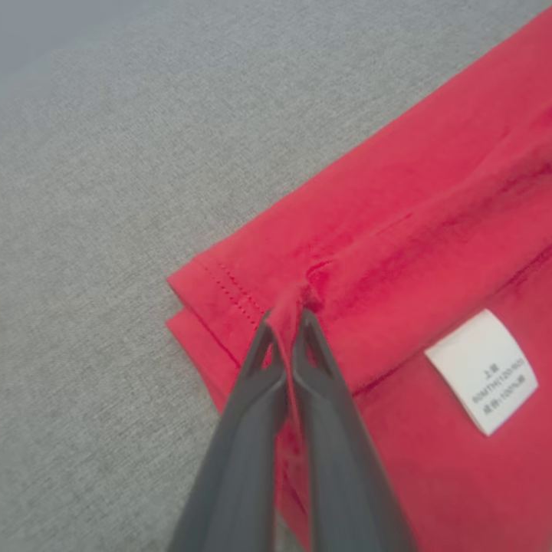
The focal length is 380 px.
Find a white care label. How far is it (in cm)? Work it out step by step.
Location: (484, 372)
Opposite edges: (457, 328), (515, 411)
Apparent size = √((515 − 457)² + (411 − 328)²) = 101 px
Actual size ≈ 3.0 cm
Distance = focal length × actual size ÷ apparent size = 380 × 3.0 ÷ 101 = 11.3 cm
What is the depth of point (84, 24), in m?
0.32
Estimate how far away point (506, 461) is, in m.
0.11
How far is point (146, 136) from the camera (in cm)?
19.6
